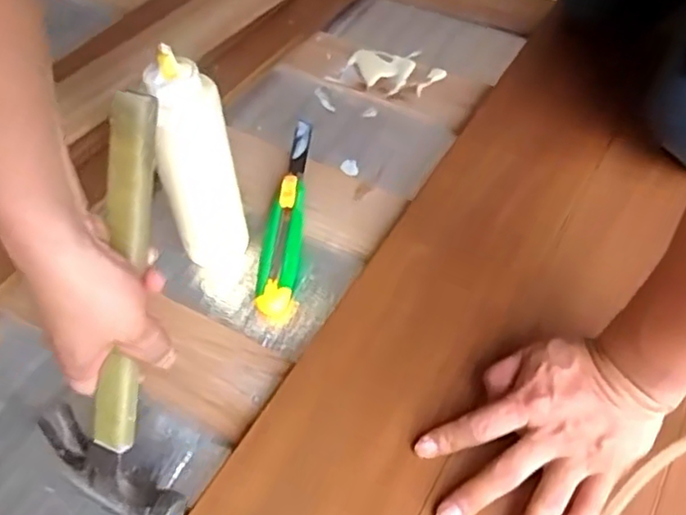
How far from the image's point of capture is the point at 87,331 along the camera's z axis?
38.9 centimetres

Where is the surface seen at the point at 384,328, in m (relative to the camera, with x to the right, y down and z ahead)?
(0.034, 0.057, 0.535)

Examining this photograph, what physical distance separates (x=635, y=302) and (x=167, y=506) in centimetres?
33.7

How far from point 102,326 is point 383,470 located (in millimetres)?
216

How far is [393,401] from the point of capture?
0.499m

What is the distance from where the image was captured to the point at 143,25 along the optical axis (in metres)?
0.784

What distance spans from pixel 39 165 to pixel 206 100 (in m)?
0.165

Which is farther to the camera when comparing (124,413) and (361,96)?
(361,96)

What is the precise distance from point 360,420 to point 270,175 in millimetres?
298

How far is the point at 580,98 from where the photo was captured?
0.733 meters

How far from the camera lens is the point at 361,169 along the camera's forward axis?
2.270ft

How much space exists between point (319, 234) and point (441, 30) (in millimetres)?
385

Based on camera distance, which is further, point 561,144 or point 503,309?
point 561,144

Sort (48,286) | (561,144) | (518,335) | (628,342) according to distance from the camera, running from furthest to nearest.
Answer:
(561,144), (518,335), (628,342), (48,286)

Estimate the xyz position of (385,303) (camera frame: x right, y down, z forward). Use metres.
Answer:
(0.035, 0.038, 0.549)

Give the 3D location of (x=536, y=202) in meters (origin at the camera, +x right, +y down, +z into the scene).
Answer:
(0.182, -0.051, 0.623)

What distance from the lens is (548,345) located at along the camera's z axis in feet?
1.542

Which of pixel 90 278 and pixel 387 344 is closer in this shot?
pixel 90 278

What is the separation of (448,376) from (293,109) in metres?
0.390

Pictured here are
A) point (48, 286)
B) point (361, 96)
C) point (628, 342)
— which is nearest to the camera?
point (48, 286)

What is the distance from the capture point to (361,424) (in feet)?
1.599

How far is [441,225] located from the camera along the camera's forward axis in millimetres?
598

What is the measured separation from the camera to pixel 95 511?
1.570 ft
